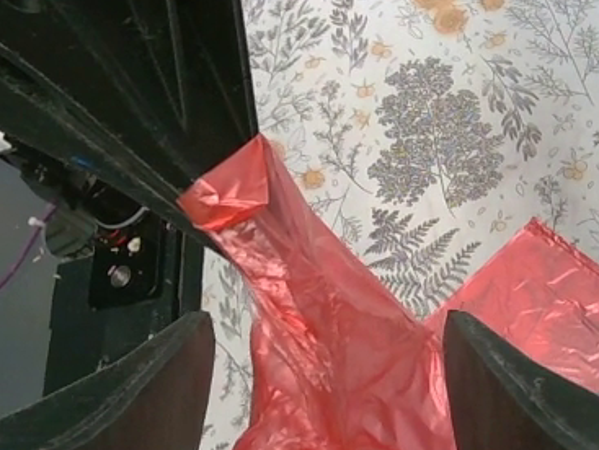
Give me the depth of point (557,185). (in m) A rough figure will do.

0.45

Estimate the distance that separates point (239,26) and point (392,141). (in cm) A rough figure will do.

37

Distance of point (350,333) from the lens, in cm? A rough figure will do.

15

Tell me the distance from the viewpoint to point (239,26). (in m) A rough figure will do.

0.17

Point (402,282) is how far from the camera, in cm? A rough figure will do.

46

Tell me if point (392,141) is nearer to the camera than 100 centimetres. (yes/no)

Yes

